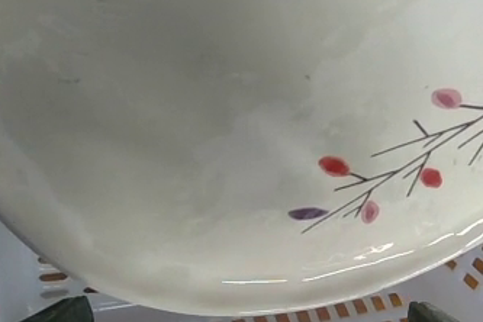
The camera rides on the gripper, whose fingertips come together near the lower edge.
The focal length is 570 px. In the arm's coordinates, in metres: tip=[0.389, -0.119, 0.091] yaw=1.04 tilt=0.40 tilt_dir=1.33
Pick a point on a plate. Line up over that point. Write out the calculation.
Plate: at (241, 87)
Spot straight below the gripper: (214, 241)
Error right in the picture ≈ 0.008 m
Error up in the picture ≈ 0.052 m
Picture right, in the arm's axes = (cos(yaw), sin(yaw)) = (cos(1.04), sin(1.04)) = (0.506, 0.862)
Picture up, in the arm's axes = (-sin(yaw), cos(yaw)) = (-0.862, 0.506)
Move = error right × picture right + error up × picture up = 0.008 × (0.506, 0.862) + 0.052 × (-0.862, 0.506) = (-0.041, 0.033) m
Target = tip + move = (0.389, -0.119) + (-0.041, 0.033) = (0.348, -0.086) m
Length of the move = √((-0.041)² + 0.033²) = 0.053 m
Already lined up (within 0.02 m)? 0.053 ≥ 0.02, so no
